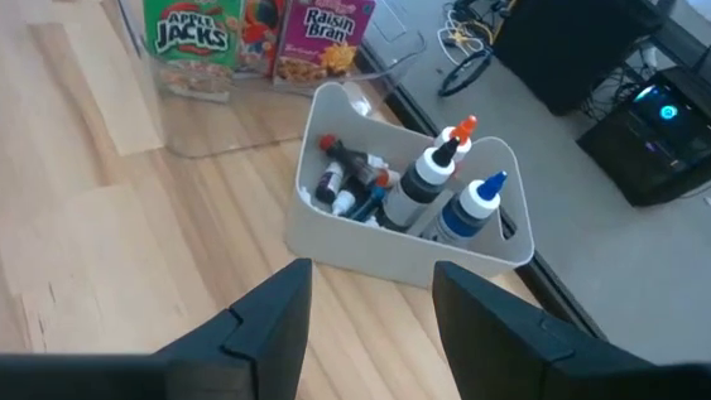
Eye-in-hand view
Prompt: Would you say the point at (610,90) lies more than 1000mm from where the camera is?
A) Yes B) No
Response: A) Yes

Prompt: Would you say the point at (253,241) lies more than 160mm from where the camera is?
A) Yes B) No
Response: A) Yes

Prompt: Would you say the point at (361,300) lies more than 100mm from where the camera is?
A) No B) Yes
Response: B) Yes

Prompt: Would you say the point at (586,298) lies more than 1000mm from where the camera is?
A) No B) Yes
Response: B) Yes

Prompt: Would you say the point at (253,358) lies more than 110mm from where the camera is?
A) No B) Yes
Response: A) No

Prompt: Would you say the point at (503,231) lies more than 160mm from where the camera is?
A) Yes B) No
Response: A) Yes

